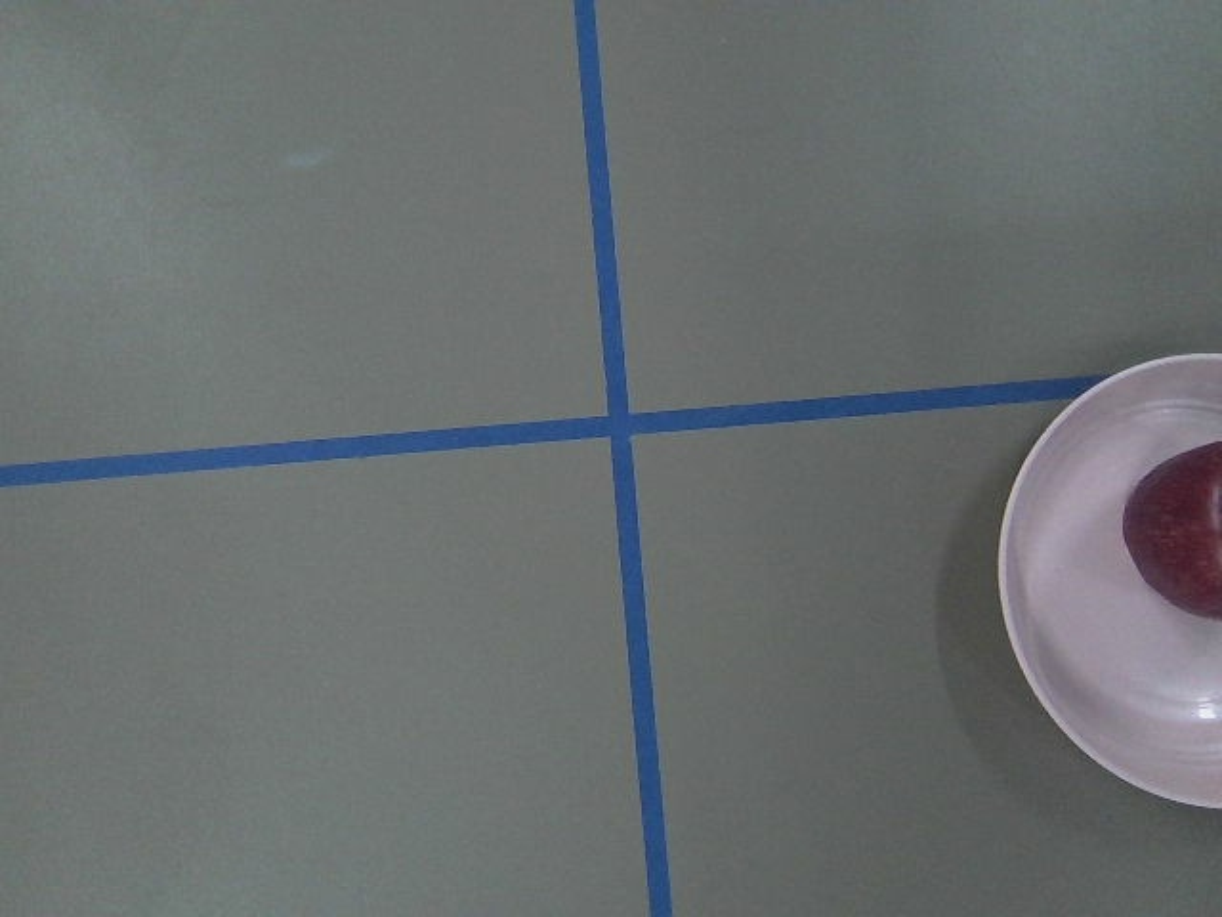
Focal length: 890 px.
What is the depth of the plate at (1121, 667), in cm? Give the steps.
Real span ~ 17.2 cm
Edges: (1110, 377), (1110, 768)
Apparent span = 768 - 377 = 391 px
Distance = focal length * real span / apparent span = 890 * 17.2 / 391 = 39.2 cm
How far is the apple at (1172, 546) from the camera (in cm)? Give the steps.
Real span ~ 6.2 cm
Edges: (1172, 457), (1172, 602)
Apparent span = 602 - 457 = 145 px
Distance = focal length * real span / apparent span = 890 * 6.2 / 145 = 38.1 cm
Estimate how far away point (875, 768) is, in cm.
41.1
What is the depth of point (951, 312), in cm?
42.7
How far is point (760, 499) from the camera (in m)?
0.420
